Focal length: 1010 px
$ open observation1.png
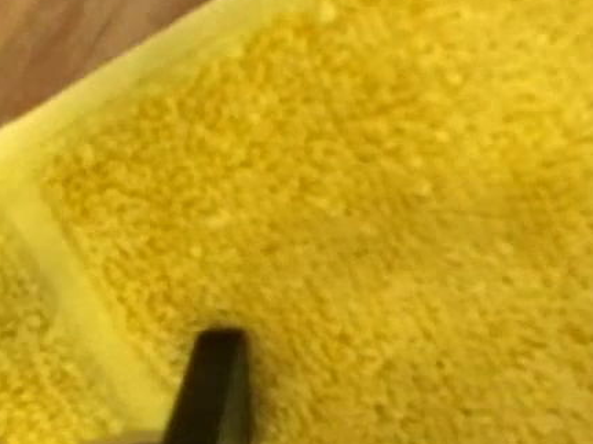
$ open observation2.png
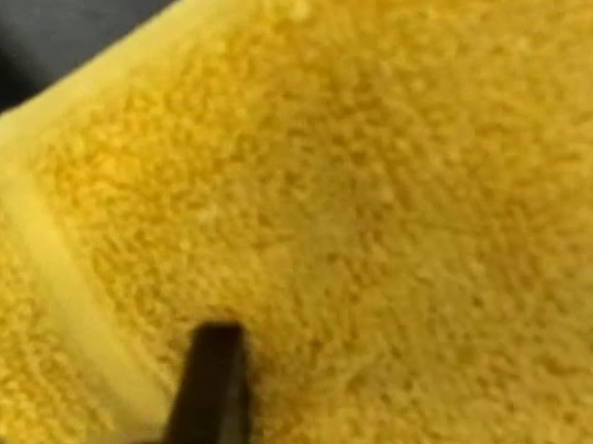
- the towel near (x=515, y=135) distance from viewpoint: 142 mm
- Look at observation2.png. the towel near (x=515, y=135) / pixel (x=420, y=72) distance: 16 mm
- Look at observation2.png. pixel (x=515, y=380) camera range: 147 mm
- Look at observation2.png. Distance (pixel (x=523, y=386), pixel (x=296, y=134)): 50 mm
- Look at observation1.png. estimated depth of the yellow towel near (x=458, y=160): 160 mm
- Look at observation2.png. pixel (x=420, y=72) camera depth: 142 mm
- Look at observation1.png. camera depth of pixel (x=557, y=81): 157 mm
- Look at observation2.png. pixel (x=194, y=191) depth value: 152 mm
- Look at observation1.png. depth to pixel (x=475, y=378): 163 mm
